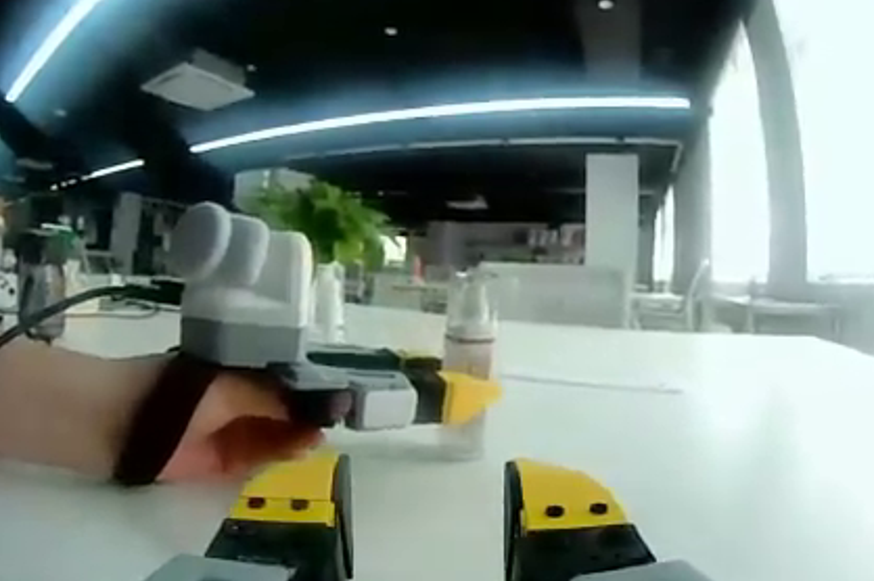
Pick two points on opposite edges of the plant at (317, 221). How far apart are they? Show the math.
Real span ≈ 30.8 cm
Edges: (255, 214), (386, 229)
Span in the image = √((386 − 255)² + (229 − 214)²) = 132 px
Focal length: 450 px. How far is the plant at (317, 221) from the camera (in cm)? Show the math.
Distance = focal length × real span / span in the image = 450 × 30.8 / 132 = 105.0 cm
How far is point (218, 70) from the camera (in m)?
3.480
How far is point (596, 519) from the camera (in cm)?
7.5
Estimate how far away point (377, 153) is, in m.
5.159
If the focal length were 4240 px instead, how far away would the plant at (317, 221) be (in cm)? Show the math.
Distance = focal length × real span / span in the image = 4240 × 30.8 / 132 = 989.3 cm
